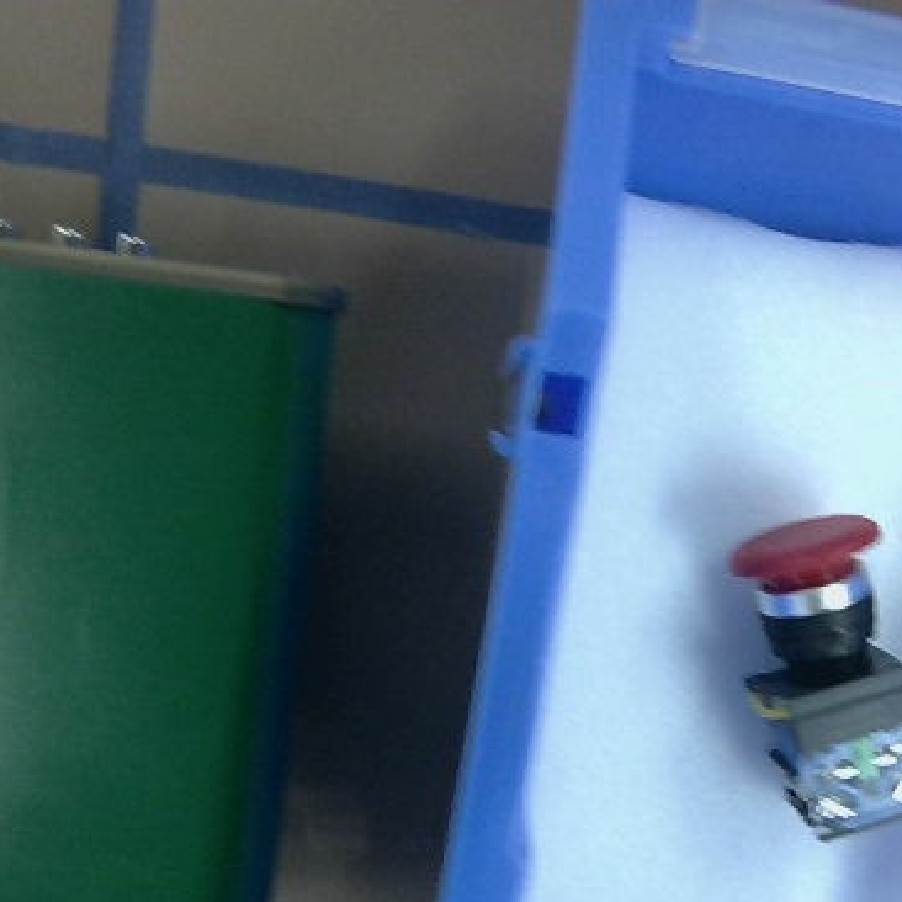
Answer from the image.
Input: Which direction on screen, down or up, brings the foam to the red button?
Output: down
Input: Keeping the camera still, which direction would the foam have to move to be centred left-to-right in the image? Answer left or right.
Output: left
